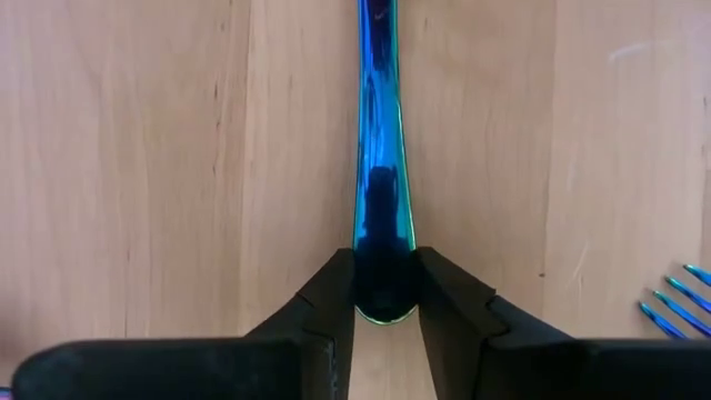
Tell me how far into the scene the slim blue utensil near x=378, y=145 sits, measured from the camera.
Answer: 10.5 centimetres
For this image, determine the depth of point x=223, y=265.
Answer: 11.3 centimetres
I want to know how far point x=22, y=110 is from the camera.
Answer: 11.5 centimetres
